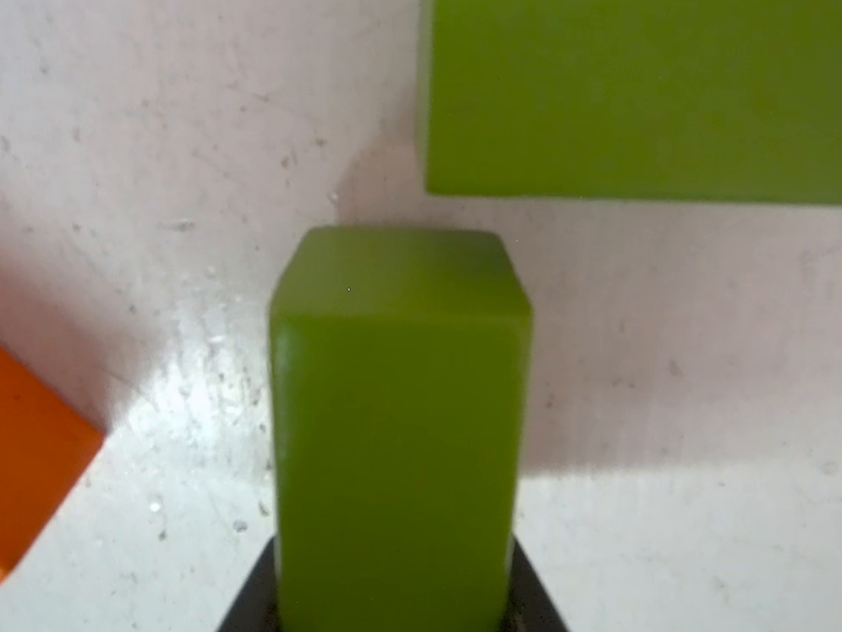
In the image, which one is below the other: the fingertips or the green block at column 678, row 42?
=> The fingertips.
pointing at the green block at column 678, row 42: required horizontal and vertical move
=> Right by 28 millimeters, then up by 79 millimeters.
